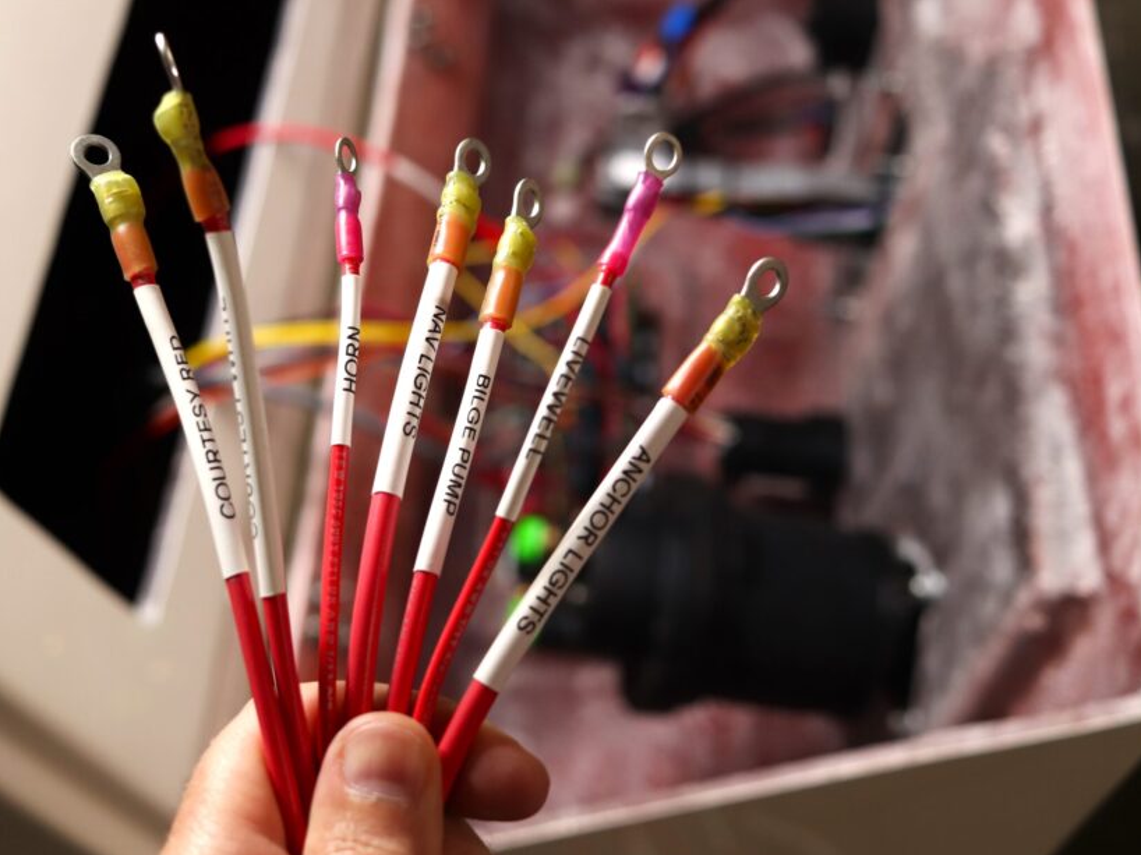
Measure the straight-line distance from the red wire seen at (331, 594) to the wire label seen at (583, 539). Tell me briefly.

Roughly 44 mm in a straight line.

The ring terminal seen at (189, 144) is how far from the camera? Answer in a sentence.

That's 186 mm.

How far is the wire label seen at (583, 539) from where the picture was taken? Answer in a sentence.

It's about 199 mm away.

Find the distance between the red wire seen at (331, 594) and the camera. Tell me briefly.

Roughly 204 mm from the viewpoint.

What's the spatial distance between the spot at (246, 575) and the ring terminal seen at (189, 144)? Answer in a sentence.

My estimate is 69 mm.

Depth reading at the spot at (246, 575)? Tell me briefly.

Roughly 195 mm.

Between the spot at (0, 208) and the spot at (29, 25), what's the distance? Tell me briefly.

About 49 mm.

